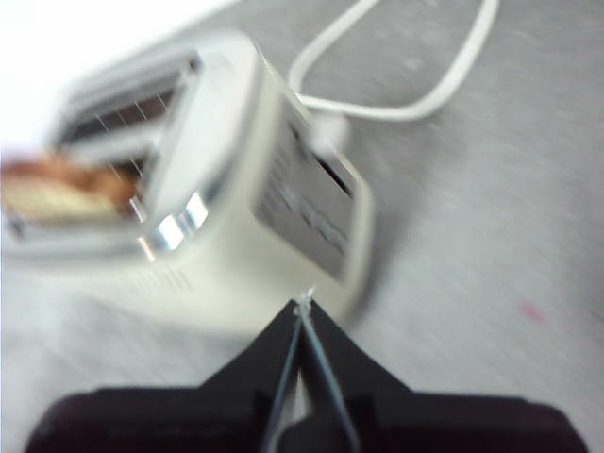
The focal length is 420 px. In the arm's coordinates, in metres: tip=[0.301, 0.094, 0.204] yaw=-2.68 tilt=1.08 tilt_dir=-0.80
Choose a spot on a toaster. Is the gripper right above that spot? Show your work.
Toaster: at (242, 219)
Spot straight below the gripper: (460, 422)
Gap right in the picture ≈ -0.058 m
Gap up in the picture ≈ 0.075 m
Picture right, in the arm's axes = (cos(yaw), sin(yaw)) = (cos(-2.68), sin(-2.68)) = (-0.895, -0.445)
Picture up, in the arm's axes = (-sin(yaw), cos(yaw)) = (0.445, -0.895)
Move = gap right * picture right + gap up * picture up = -0.058 * (-0.895, -0.445) + 0.075 * (0.445, -0.895) = (0.085, -0.041) m
Target = tip + move = (0.301, 0.094) + (0.085, -0.041) = (0.386, 0.053) m
Distance to move = sqrt(0.085^2 + (-0.041)^2) = 0.094 m
Lined up (within 0.02 m)? 0.094 >= 0.02, so no
